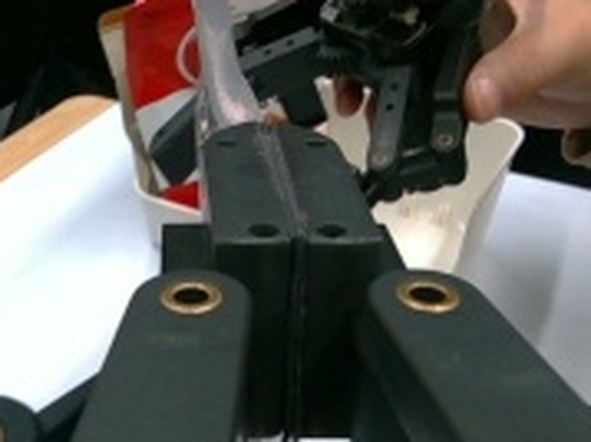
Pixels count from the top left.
Does the camera see pixel [84, 100] at a greater distance than pixel [41, 324]? (yes/no)
Yes

What distance separates pixel [90, 90] from the camera? Round it.
62 inches

Depth-wise, pixel [87, 315] or pixel [74, 41]: which comes first?
Pixel [87, 315]

What is the Euclidean distance between pixel [87, 315] and pixel [556, 291]? Round it.
12 inches

What's the distance to pixel [556, 291] from the camera position? Round it.
19 inches

Tell me if pixel [1, 34] is nearer to the camera than 100 inches. (yes/no)
Yes

how far is pixel [90, 90] from pixel [41, 324] in real life
Round it.
48 inches

